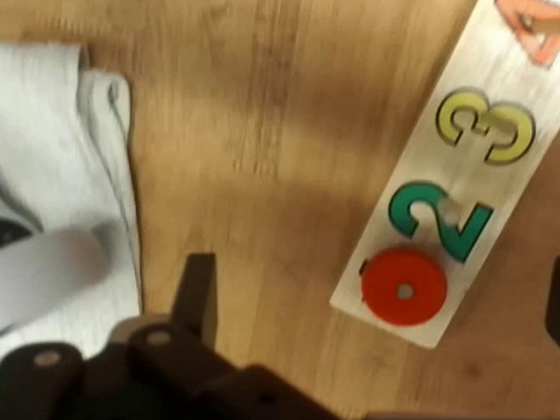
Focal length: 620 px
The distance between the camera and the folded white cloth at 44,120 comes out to 11.0 inches.
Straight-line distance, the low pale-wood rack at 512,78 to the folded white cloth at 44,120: 8.1 inches.
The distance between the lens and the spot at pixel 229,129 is 11.4 inches.
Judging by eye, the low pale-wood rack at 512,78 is 10.3 inches from the camera.
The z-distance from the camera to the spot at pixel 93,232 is 11.8 inches.
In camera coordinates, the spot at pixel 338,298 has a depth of 11.9 inches.
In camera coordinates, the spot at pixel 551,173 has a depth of 10.8 inches.
